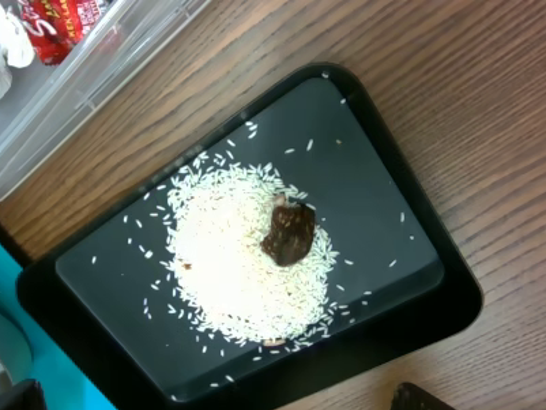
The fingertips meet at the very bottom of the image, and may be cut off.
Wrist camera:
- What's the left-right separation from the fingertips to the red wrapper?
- 9.1 cm to the left
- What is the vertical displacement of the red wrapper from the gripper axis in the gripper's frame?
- 8.3 cm up
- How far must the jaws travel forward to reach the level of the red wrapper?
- 21.1 cm
